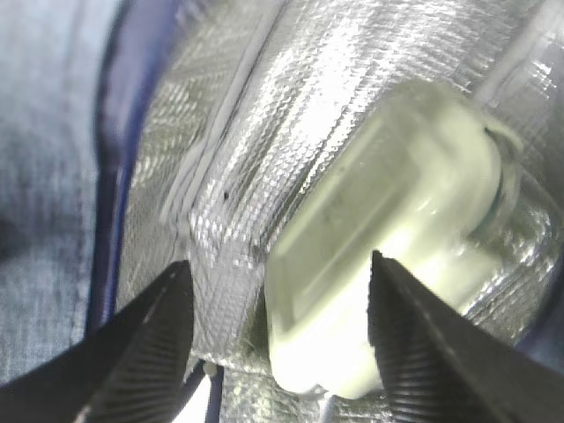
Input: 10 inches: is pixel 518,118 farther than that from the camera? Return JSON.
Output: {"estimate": false}
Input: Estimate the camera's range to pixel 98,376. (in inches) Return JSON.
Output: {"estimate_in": 2.6}
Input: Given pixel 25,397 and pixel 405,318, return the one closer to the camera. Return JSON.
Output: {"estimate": "pixel 25,397"}
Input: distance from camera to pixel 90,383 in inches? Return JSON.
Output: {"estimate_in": 2.6}
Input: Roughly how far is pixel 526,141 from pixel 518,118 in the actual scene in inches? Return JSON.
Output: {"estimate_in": 0.5}
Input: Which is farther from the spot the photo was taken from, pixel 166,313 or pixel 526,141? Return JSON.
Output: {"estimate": "pixel 526,141"}
